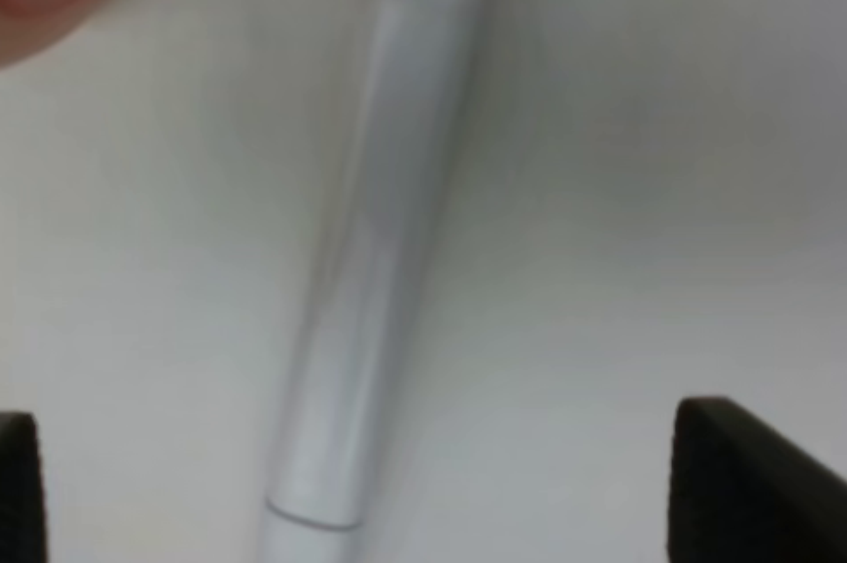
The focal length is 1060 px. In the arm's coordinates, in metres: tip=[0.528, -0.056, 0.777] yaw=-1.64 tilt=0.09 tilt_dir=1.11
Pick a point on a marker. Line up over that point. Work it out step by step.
Marker: pixel (401, 167)
Spot straight below the gripper: (376, 266)
Offset right in the picture ~ 0.003 m
Offset up in the picture ~ 0.017 m
Picture right, in the arm's axes = (cos(yaw), sin(yaw)) = (cos(-1.64), sin(-1.64)) = (-0.069, -0.998)
Picture up, in the arm's axes = (-sin(yaw), cos(yaw)) = (0.998, -0.069)
Move = offset right * picture right + offset up * picture up = 0.003 * (-0.069, -0.998) + 0.017 * (0.998, -0.069) = (0.017, -0.004) m
New position = tip + move = (0.528, -0.056) + (0.017, -0.004) = (0.545, -0.060) m
Length of the move = sqrt(0.017**2 + (-0.004)**2) = 0.017 m
Lined up before moving (within 0.02 m)? 0.017 < 0.02, so yes
